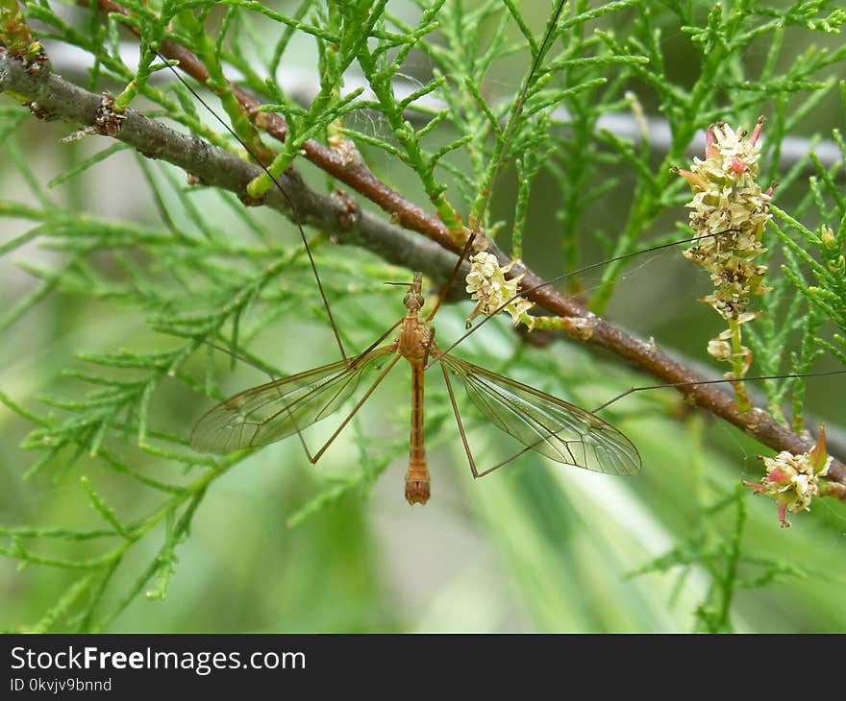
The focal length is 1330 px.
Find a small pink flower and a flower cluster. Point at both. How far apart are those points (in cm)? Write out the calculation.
Small pink flower: at (794, 478), depth: about 10.5 cm
Flower cluster: at (729, 230), depth: about 10.3 cm
Difference across the image: about 2.0 cm
Depth difference = 10.5 - 10.3 = 0.2 cm
Total distance = sqrt(difference across the image^2 + depth difference^2) = sqrt(2.0^2 + 0.2^2) = 2.0 cm
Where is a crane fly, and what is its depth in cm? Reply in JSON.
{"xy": [418, 346], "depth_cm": 13.7}
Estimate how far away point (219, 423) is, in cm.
13.1
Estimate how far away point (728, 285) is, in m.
0.106
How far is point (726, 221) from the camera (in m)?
0.102
